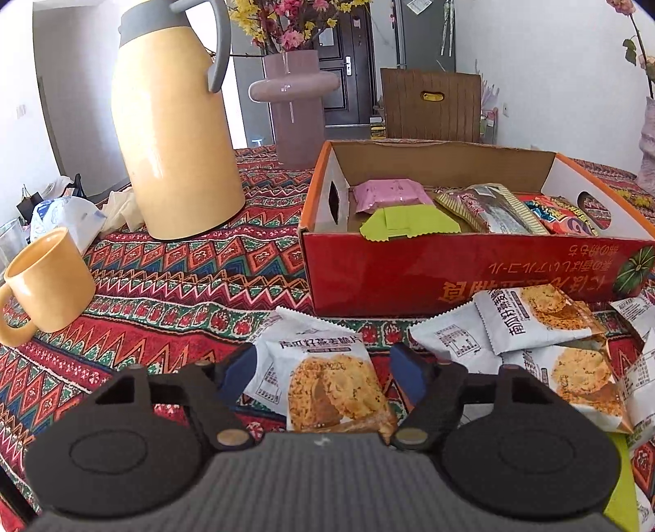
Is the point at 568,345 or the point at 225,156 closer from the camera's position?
the point at 568,345

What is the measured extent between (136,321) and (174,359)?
0.068m

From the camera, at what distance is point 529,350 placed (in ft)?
0.435

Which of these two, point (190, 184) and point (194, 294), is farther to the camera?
point (190, 184)

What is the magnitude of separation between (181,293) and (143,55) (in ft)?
0.825

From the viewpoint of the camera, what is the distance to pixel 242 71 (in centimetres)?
233.3

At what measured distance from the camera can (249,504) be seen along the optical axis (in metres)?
0.040

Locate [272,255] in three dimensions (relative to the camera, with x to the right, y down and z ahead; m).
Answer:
(-0.048, -0.017, 0.284)

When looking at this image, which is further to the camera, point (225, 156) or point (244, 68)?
point (244, 68)

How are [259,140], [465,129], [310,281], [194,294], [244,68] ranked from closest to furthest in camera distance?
[310,281], [194,294], [465,129], [244,68], [259,140]

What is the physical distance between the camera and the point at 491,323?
0.155m

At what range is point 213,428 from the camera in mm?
62

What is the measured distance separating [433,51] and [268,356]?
315.7 cm

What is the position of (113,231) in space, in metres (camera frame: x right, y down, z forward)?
(-0.316, -0.062, 0.379)

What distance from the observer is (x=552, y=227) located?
0.235m

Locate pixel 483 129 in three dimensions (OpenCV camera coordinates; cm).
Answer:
(106.8, -96.1, 168.5)

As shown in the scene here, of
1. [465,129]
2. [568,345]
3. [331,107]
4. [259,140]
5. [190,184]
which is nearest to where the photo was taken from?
[568,345]

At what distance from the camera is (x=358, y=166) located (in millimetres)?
365

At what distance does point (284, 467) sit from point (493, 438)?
4.5cm

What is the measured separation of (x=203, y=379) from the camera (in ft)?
0.286

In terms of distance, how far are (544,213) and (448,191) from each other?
11.6 cm

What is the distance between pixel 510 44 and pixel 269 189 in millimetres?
1848

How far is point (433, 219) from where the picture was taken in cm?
16.6
